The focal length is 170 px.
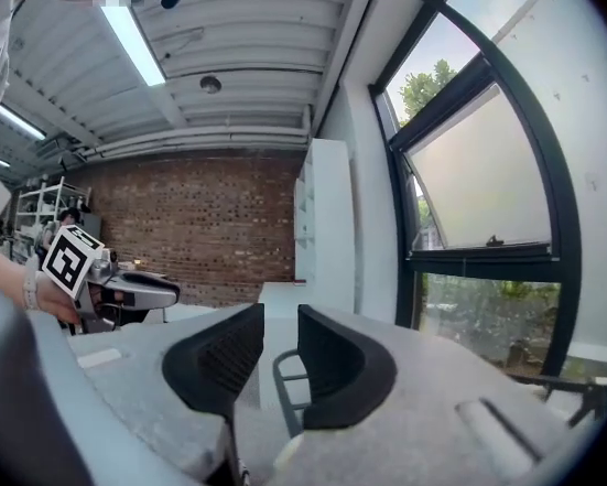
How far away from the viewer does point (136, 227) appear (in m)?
1.598

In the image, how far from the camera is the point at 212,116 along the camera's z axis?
1619mm

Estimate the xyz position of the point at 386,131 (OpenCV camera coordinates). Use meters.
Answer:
(0.650, -0.815, 1.055)

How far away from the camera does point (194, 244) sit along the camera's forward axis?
5.911 ft

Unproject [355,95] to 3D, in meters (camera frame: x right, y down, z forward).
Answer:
(0.471, -1.196, 1.067)

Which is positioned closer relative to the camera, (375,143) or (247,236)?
(375,143)

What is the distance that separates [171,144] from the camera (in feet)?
5.133

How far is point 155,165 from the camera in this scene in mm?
1652

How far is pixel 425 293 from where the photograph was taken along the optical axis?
3.311 feet

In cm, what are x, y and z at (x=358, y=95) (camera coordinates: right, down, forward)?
(50.3, -120.5, 107.3)

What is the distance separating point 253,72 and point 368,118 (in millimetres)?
1220

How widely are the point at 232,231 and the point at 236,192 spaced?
1.664ft

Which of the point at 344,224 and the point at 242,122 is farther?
the point at 242,122

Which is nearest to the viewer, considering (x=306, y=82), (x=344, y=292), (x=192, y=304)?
(x=344, y=292)

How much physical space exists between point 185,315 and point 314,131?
2.872 m

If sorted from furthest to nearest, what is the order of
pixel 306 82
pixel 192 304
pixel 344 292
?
1. pixel 192 304
2. pixel 306 82
3. pixel 344 292

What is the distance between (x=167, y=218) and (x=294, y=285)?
180.0cm

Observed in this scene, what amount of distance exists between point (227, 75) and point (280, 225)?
179.8 cm

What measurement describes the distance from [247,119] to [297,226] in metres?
1.630

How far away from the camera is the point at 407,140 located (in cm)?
90.9

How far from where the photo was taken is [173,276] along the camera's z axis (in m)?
1.725

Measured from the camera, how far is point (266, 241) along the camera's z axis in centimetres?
199.2

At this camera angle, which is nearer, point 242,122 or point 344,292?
point 344,292
